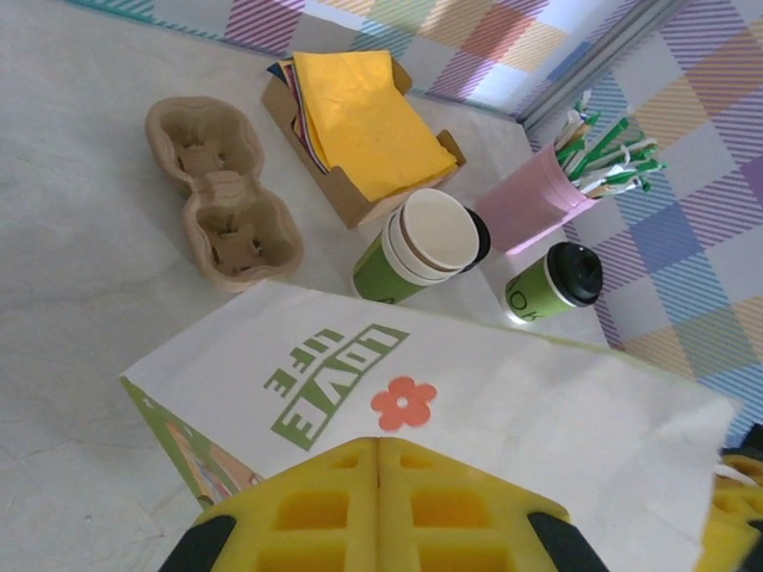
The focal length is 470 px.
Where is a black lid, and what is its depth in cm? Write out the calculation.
Pixel: (574, 262)
Edges: (575, 244), (575, 304)
Apparent span = 304 − 244 = 60 px
Physical span ≈ 7.9 cm
Distance = focal length × physical span / apparent span = 470 × 7.9 / 60 = 61.9 cm
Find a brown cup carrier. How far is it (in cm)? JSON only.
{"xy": [242, 232], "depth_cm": 49.0}
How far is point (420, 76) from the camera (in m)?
0.778
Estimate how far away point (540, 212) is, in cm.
63.8
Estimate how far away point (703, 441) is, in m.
0.155
